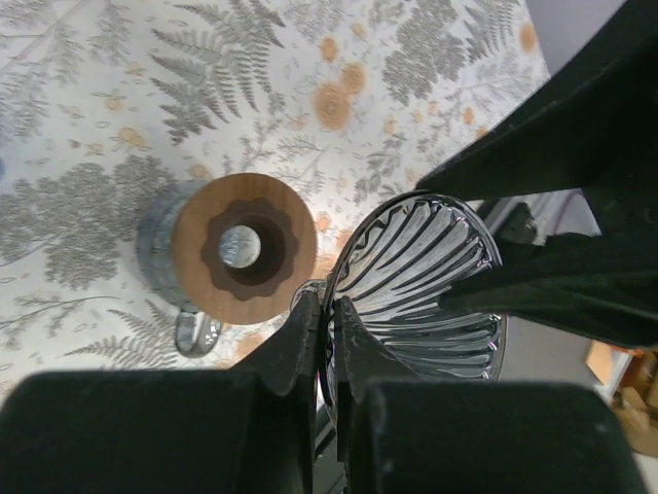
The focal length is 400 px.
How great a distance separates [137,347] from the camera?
33.1cm

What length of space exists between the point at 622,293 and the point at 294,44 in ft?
1.149

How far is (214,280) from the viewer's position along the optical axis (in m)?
0.250

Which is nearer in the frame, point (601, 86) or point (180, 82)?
point (601, 86)

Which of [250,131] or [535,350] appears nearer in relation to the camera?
[250,131]

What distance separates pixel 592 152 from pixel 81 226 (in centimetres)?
32.6

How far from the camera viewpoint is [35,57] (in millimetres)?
275

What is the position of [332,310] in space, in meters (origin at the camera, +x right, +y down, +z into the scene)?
(0.001, 0.019, 0.130)

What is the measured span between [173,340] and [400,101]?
348 millimetres

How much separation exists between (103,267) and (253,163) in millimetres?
153

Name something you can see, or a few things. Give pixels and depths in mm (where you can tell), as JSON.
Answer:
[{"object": "wooden collar", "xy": [244, 248], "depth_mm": 373}, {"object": "clear ribbed cone", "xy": [422, 268]}]

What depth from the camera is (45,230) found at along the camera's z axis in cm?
28.8

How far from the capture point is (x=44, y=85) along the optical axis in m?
0.279

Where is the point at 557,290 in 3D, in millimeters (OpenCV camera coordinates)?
(78, 14, 136)

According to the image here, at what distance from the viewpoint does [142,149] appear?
1.042ft

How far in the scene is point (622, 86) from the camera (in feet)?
0.428

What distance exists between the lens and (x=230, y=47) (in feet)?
1.137

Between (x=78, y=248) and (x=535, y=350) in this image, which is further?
(x=535, y=350)
